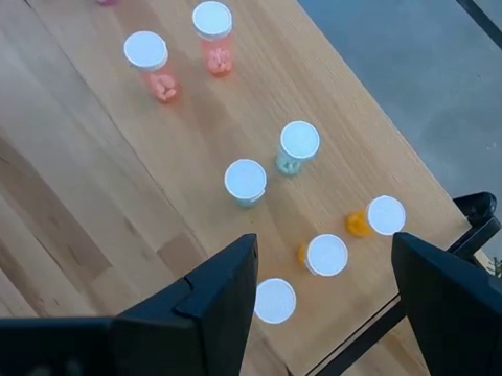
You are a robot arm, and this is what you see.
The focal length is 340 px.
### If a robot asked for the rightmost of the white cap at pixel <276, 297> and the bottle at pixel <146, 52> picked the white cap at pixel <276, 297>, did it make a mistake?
no

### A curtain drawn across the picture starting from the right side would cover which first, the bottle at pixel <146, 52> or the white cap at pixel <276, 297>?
the white cap

